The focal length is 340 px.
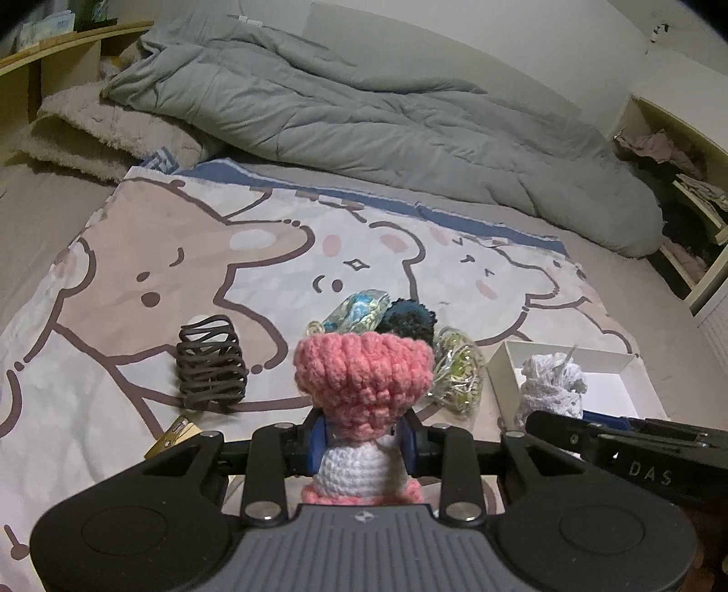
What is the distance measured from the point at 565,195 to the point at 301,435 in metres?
1.051

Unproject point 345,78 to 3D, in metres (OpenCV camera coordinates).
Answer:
(-0.051, -0.731, 0.775)

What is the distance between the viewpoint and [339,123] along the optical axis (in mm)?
662

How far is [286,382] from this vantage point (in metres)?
0.334

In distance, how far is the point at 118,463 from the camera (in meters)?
0.225

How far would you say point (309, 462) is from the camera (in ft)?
0.332

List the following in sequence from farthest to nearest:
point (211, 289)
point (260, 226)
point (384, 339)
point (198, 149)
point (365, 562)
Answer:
point (198, 149) > point (260, 226) > point (211, 289) > point (384, 339) > point (365, 562)

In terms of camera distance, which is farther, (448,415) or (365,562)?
(448,415)

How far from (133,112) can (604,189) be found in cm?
138.1

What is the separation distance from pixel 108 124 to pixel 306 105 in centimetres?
42.8

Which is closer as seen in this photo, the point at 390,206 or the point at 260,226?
the point at 260,226

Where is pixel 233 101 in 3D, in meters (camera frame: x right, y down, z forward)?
(-0.258, -0.459, 0.524)

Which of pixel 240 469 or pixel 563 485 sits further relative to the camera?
pixel 240 469

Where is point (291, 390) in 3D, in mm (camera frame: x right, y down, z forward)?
(-72, 57, 330)

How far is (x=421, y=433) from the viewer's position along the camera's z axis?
112mm

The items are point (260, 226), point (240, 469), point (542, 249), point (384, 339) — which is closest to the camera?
point (240, 469)

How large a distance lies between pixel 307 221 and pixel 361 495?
462 mm

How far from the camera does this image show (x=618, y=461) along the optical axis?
0.349 ft

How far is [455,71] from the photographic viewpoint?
922 millimetres

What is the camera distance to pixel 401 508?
6.3 cm

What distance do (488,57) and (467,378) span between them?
48.86 inches

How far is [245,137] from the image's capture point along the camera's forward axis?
1.922 ft

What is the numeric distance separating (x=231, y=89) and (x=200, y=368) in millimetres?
589
